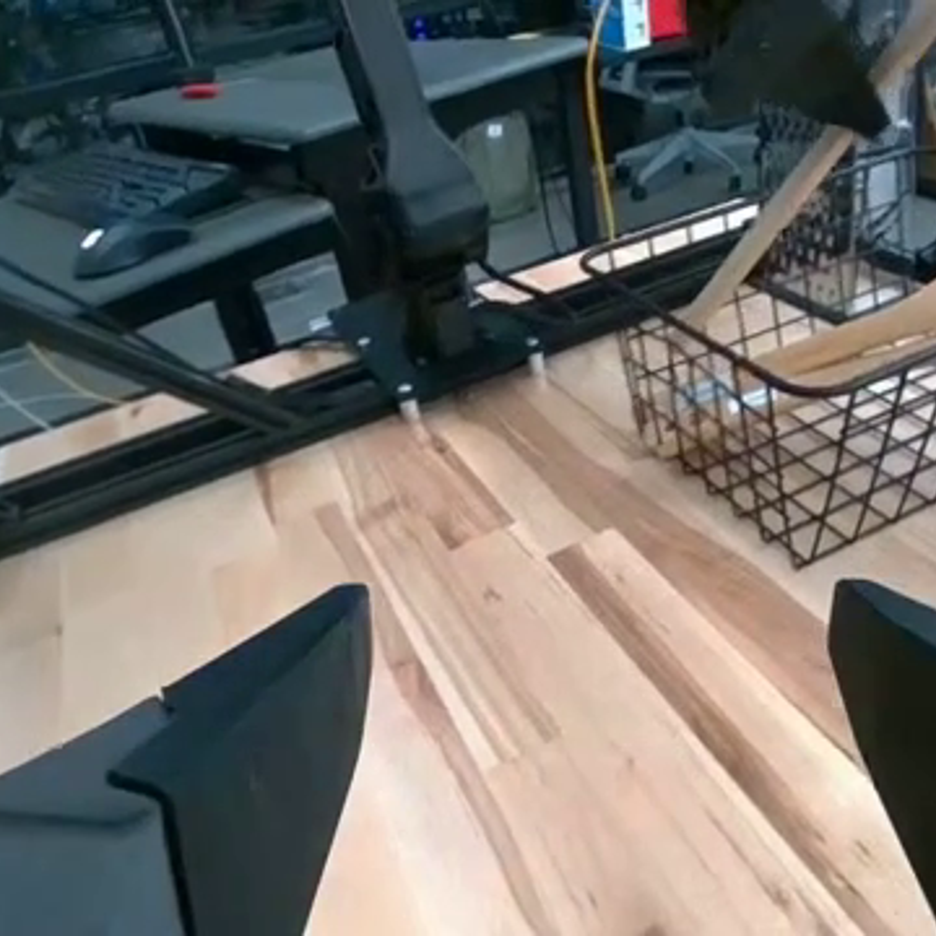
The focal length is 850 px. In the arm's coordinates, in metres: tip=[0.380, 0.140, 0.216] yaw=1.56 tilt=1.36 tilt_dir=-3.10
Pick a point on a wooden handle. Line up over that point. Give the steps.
Wooden handle: pixel (898, 55)
Going straight down, the gripper lands: below the image
Error right in the image ≈ 0.149 m
Error up in the image ≈ 0.328 m
Image right, in the arm's axes = (cos(yaw), sin(yaw)) = (cos(1.56), sin(1.56)) = (0.011, 1.000)
Image up, in the arm's axes = (-sin(yaw), cos(yaw)) = (-1.000, 0.011)
Move = error right × image right + error up × image up = 0.149 × (0.011, 1.000) + 0.328 × (-1.000, 0.011) = (-0.326, 0.153) m
Goal = tip + move = (0.380, 0.140) + (-0.326, 0.153) = (0.054, 0.293) m
Length of the move = √((-0.326)² + 0.153²) = 0.360 m
Lined up already (within 0.02 m)? 0.360 ≥ 0.02, so no
